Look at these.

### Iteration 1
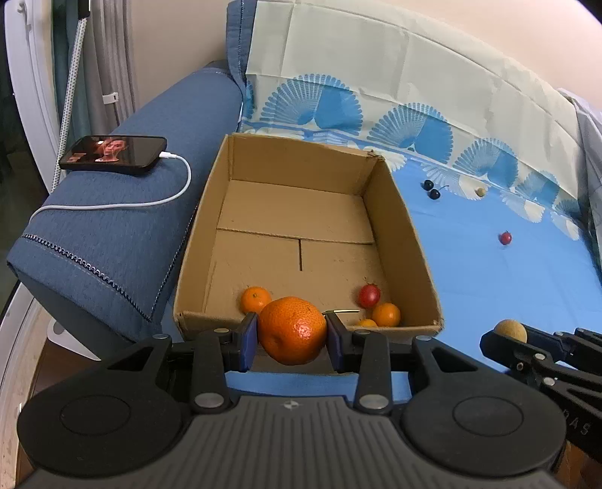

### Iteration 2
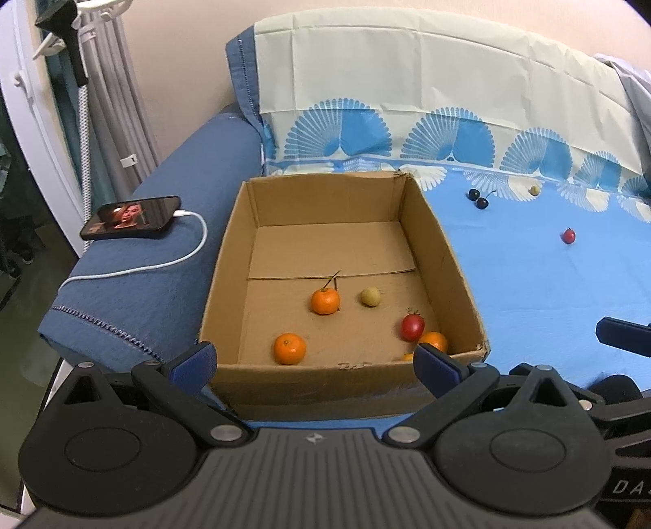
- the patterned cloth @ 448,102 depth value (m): 0.625
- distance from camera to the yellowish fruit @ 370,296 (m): 0.413
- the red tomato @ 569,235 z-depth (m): 0.504
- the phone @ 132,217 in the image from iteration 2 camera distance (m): 0.364
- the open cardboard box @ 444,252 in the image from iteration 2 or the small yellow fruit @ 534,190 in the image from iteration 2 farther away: small yellow fruit
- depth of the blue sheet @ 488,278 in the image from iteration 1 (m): 0.497
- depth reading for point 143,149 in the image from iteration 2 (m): 0.874
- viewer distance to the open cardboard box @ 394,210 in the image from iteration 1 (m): 0.417
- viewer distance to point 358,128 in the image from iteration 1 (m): 0.704
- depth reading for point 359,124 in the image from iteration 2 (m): 0.685
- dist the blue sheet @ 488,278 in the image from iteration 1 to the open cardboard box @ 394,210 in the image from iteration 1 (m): 0.300
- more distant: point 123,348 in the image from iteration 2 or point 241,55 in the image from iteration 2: point 241,55 in the image from iteration 2
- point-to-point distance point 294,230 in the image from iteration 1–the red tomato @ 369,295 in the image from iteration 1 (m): 0.168
